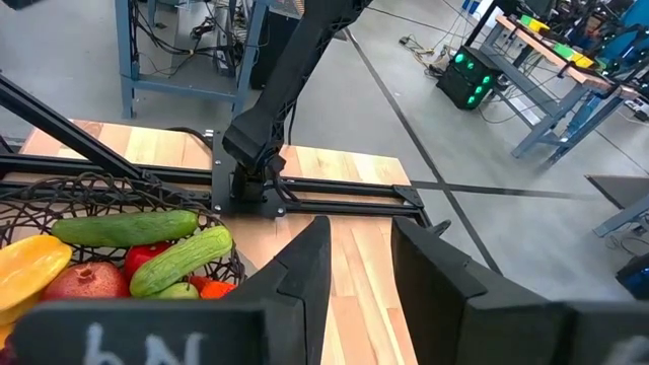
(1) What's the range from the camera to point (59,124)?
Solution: 399 mm
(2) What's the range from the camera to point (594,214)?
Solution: 2831 mm
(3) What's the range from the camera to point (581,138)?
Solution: 3062 mm
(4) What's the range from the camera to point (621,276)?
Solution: 2237 mm
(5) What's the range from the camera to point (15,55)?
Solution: 1815 mm
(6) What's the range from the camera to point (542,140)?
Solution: 3004 mm
